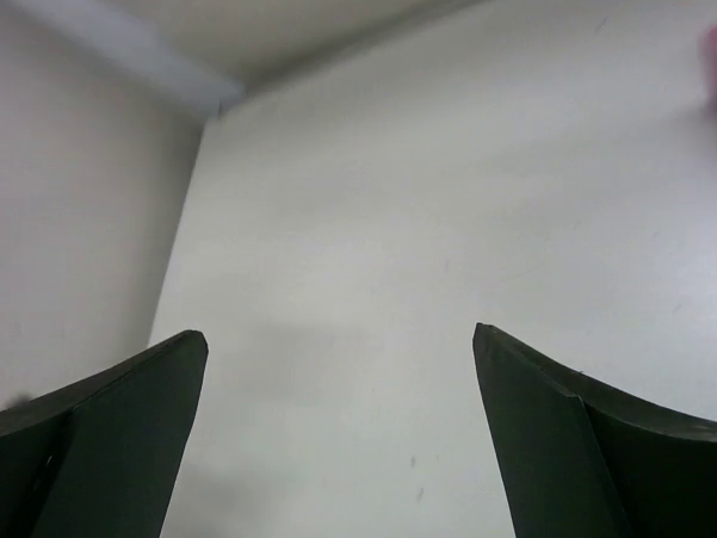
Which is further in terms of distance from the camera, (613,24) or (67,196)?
(67,196)

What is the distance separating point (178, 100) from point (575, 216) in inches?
30.82

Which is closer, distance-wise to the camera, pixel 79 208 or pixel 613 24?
pixel 613 24

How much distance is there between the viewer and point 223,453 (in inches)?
22.19

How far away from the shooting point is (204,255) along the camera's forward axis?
0.72 m

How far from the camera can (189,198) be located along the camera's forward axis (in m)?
0.81

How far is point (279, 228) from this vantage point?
62.2 centimetres

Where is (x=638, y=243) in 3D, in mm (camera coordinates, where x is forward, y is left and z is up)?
(348, -207, 19)

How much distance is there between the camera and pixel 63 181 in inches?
28.73

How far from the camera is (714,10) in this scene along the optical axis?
0.36 m

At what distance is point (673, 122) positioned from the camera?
35.7cm

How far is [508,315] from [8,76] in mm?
770

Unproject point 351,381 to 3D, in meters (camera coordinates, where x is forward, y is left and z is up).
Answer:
(0.476, 0.007, -0.113)

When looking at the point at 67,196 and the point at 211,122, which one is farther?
the point at 211,122

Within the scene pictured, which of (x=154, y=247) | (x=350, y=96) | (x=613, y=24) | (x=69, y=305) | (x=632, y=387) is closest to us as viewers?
(x=632, y=387)

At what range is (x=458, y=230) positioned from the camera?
44.9cm

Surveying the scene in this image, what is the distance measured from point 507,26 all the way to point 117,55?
2.183 ft

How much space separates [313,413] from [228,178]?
16.37 inches

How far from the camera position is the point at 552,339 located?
366 millimetres

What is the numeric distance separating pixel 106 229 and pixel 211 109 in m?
0.28

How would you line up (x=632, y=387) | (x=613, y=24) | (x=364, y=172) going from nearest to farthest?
(x=632, y=387) < (x=613, y=24) < (x=364, y=172)

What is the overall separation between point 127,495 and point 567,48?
0.48 meters

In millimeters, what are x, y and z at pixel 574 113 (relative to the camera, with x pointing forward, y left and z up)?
(410, -187, 135)
